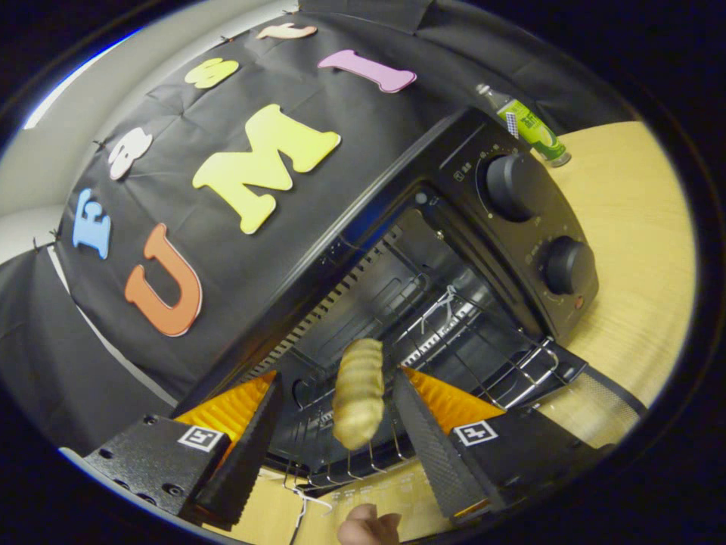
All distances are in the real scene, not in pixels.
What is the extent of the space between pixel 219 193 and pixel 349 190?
0.322 m

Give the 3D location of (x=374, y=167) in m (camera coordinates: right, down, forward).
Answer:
(0.032, -0.272, 0.505)

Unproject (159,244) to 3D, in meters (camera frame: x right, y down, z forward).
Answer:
(-0.548, -0.090, 0.483)

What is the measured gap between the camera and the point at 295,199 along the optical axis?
0.502m

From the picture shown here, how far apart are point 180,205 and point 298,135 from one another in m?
0.378

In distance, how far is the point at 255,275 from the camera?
500mm

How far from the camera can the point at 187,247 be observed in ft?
1.607

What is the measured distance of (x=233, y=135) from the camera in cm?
49.4

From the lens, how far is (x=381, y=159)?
504 mm

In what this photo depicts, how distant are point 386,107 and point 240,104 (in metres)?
0.434

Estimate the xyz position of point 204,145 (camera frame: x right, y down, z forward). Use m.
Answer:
(-0.437, -0.423, 0.488)

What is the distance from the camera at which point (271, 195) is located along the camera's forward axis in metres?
0.501

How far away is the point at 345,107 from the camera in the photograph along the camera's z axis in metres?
0.490

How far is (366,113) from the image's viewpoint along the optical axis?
493 millimetres

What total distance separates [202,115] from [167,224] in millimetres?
432

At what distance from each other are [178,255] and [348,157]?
1.660ft

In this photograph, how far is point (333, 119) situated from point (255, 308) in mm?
567

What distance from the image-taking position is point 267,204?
501 mm
